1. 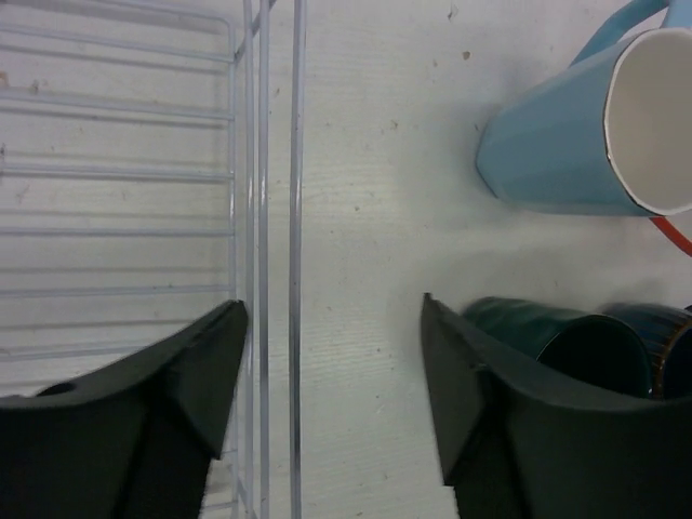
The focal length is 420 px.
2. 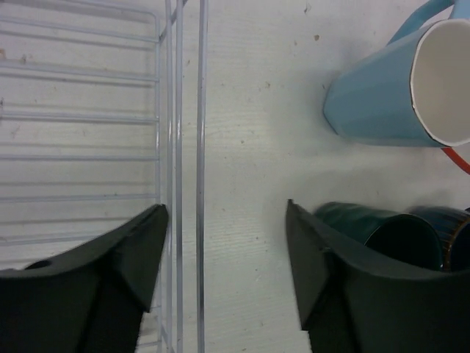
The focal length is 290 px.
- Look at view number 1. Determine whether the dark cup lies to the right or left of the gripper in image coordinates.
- right
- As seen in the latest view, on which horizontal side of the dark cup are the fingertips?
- left
